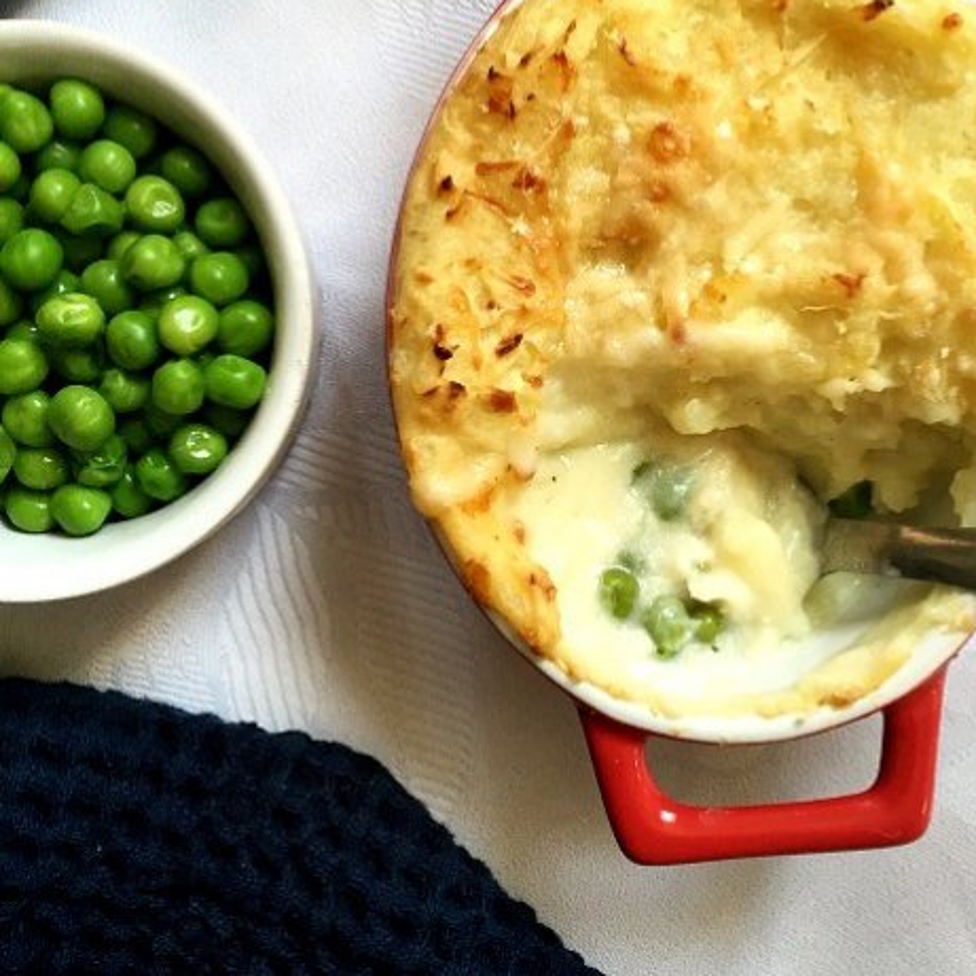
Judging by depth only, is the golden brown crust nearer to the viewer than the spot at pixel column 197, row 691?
Yes.
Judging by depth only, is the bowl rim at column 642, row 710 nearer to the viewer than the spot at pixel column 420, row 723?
Yes.
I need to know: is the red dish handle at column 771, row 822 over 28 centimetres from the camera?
Yes.
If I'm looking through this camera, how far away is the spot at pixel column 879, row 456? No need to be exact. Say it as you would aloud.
Thirty-eight centimetres.
